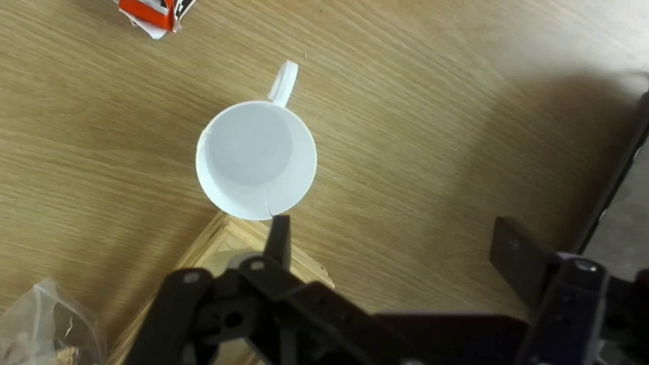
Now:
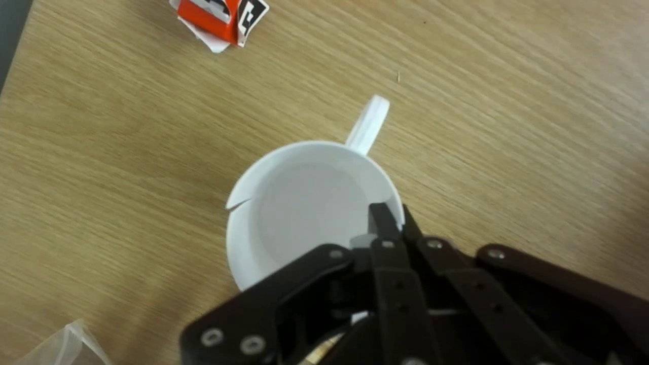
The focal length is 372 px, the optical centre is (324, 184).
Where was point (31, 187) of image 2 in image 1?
out of view
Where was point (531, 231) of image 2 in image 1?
[409, 164]
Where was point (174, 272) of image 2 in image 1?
[132, 230]
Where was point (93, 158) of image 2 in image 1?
[41, 137]
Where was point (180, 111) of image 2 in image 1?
[123, 90]
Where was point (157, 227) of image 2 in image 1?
[113, 193]
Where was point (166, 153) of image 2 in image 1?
[113, 128]
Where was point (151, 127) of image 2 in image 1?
[97, 105]
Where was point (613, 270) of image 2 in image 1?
[464, 186]
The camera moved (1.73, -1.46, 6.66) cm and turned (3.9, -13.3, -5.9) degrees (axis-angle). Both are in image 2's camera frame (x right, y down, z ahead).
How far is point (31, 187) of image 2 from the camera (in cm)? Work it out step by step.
In image 1: out of view, so can't triangulate
Estimated depth ≈ 24.5 cm
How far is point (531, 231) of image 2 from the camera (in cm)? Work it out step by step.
In image 1: (409, 164)
Lens distortion: small
Corrected for the turn = (409, 164) rotated by (-3.9, 13.3, 5.9) degrees = (507, 203)
Shift in y = 203 - 231 = -28 px
Pixels from centre = 203 - 184 = 19 px
Depth = (focal length * move down - pixels from centre * move ahead) / shift = (372 * (-1.46) - 19 * 6.66) / (-28) = (-543.12 - 126.54) / (-28) = -669.66 / (-28) = 23.9 cm
